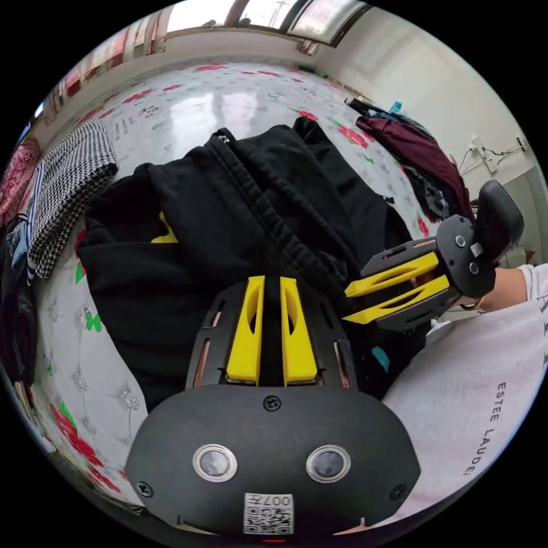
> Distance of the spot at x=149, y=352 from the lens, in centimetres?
About 12.8 centimetres from the camera.
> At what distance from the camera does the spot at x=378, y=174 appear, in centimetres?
I'd estimate 36.3 centimetres.
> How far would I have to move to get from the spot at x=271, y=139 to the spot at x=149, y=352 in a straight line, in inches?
It's about 13.9 inches.
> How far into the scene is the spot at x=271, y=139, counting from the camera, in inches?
Maybe 8.5 inches.
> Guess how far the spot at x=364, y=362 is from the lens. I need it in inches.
About 8.4 inches.
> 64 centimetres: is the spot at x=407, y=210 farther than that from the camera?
No.
